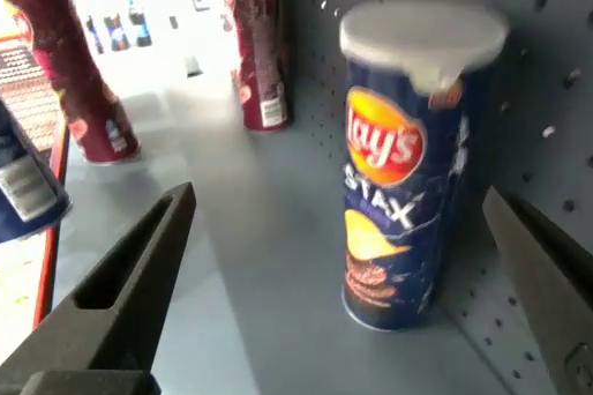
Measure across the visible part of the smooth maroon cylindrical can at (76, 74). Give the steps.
Actual span ≈ 4.4 cm
Endpoints: (52, 86), (95, 65)
Span in pixels = √((95 − 52)² + (86 − 65)²) = 48 px
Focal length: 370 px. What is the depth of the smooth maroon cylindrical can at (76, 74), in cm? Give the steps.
Distance = focal length × actual span ÷ span in pixels = 370 × 4.4 ÷ 48 = 33.9 cm
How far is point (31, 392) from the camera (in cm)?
5.7
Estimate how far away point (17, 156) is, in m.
0.222
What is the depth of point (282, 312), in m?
0.301
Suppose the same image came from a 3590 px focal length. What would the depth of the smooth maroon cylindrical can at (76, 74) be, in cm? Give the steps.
Distance = focal length × actual span ÷ span in pixels = 3590 × 4.4 ÷ 48 = 329.1 cm
